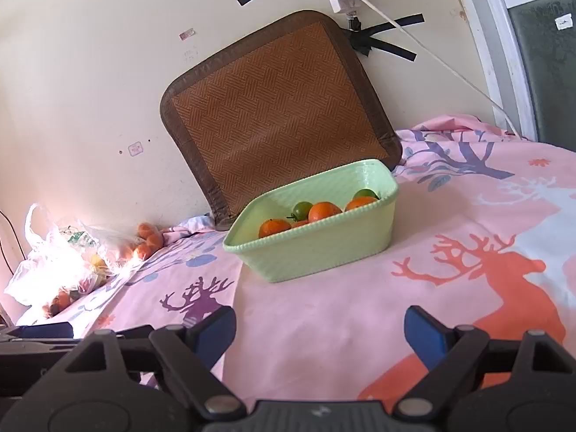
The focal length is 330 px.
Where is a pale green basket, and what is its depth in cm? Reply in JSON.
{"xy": [356, 234], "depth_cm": 26.8}
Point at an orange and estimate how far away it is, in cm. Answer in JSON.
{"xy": [320, 207], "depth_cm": 31.2}
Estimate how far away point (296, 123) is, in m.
0.564
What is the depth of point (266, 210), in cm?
40.9
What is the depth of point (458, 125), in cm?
55.1
